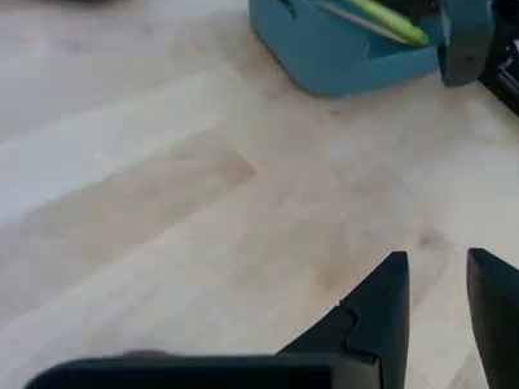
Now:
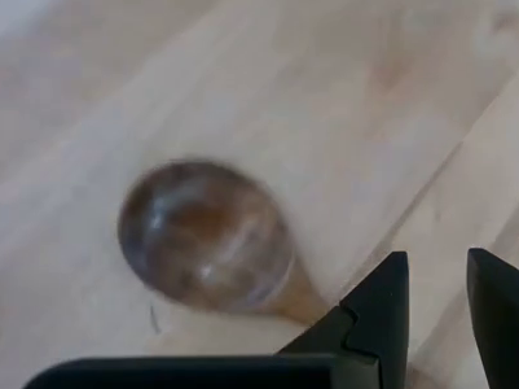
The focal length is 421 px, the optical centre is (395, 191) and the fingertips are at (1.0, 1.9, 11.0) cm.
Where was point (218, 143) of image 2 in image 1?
[171, 332]
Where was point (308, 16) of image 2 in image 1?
[268, 228]
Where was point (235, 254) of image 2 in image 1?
out of view
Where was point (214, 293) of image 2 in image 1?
out of view
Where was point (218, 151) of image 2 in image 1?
[171, 339]
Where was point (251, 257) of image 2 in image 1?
out of view
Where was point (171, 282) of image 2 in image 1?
out of view
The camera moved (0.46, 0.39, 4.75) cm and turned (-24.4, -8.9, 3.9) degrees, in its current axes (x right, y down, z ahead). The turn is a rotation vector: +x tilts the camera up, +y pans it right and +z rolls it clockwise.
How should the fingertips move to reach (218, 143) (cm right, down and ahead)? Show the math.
In image 1: (171, 332)
Lens distortion: small
Corrected for the turn = (171, 332) rotated by (24.4, 8.9, -3.9) degrees = (261, 156)
Shift in x = 261 - 218 = 43 px
Pixels from centre = 261 - 395 = -134 px
Depth = (focal length · move right - pixels from centre · move ahead) / shift = (421 · 0.46 - (-134) · 4.75) / 43 = (193.66 - (-636.5)) / 43 = 830.16 / 43 = 19.3 cm
Right of the camera = (x - centre x) · depth / focal length = (218 - 395) · 19.3 / 421 = -8.1 cm
Down from the camera = (y - centre y) · depth / focal length = (143 - 191) · 19.3 / 421 = -2.2 cm
Offset = (right, down, depth) - fingertips = (-8.1, -2.2, 19.3) - (1.0, 1.9, 11.0) = (-9.1, -4.1, 8.3) cm
Between the fingers? no
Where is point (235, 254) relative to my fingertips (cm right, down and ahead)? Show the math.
In image 1: out of view, so can't triangulate
Depth ≈ 16.9 cm
Right of the camera = (x - centre x) · depth / focal length = (235 - 395) · 16.9 / 421 = -6.4 cm
Down from the camera = (y - centre y) · depth / focal length = (254 - 191) · 16.9 / 421 = 2.5 cm
Offset = (right, down, depth) - fingertips = (-6.4, 2.5, 16.9) - (1.0, 1.9, 11.0) = (-7.4, 0.6, 5.9) cm
Between the fingers? no
